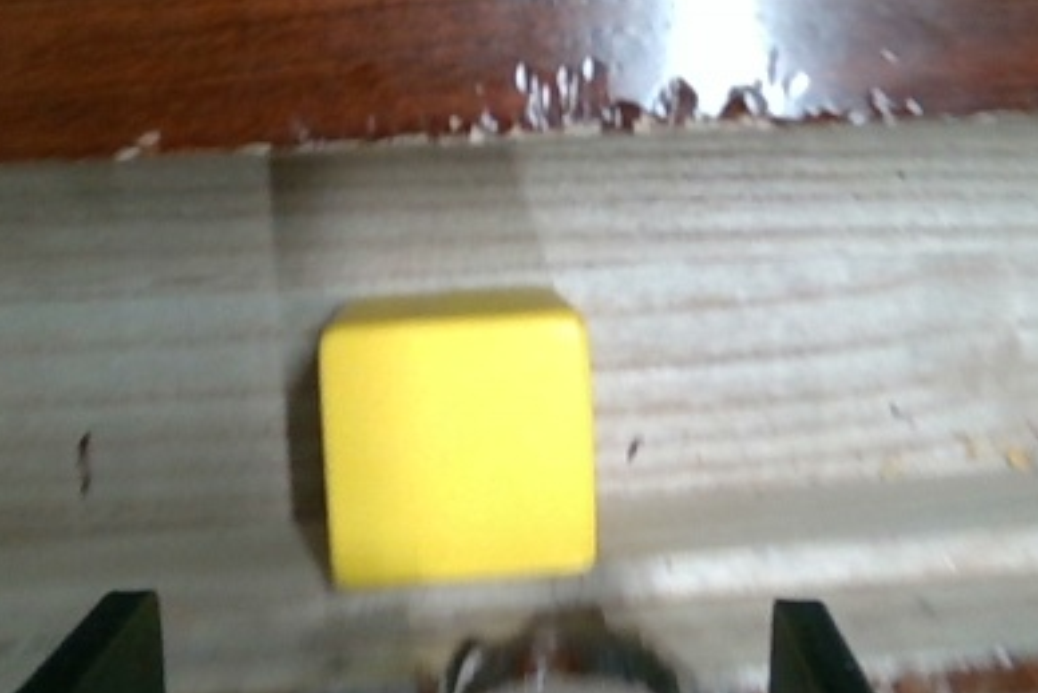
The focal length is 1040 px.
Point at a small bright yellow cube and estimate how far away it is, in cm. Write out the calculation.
Position in the image: (458, 391)
Opposite edges: (326, 445), (593, 428)
Span in the image = √((593 − 326)² + (445 − 428)²) = 268 px
True span ≈ 4.9 cm
Depth = focal length × true span ÷ span in the image = 1040 × 4.9 ÷ 268 = 19.0 cm
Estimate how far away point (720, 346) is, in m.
0.240
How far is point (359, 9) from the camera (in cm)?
14.3
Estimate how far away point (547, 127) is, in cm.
14.7
